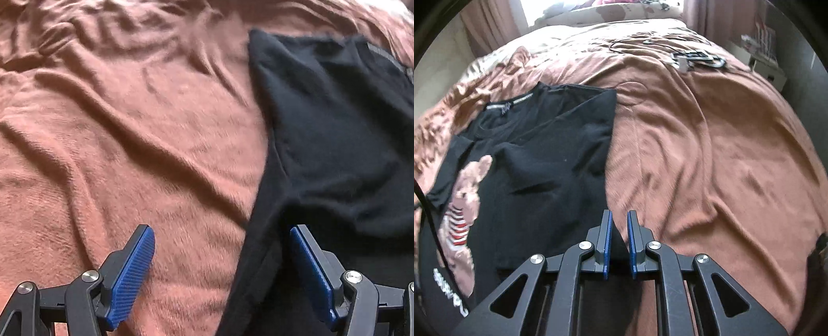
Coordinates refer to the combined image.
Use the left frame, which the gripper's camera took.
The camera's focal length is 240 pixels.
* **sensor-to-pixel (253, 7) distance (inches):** 10.4
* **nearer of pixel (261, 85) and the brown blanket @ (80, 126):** brown blanket @ (80, 126)
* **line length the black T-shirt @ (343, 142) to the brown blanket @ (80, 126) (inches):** 7.9
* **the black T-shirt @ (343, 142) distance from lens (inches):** 6.6
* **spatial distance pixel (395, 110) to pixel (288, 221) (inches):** 7.2
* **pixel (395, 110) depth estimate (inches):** 7.4
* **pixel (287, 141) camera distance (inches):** 6.3
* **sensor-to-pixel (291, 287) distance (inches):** 4.4
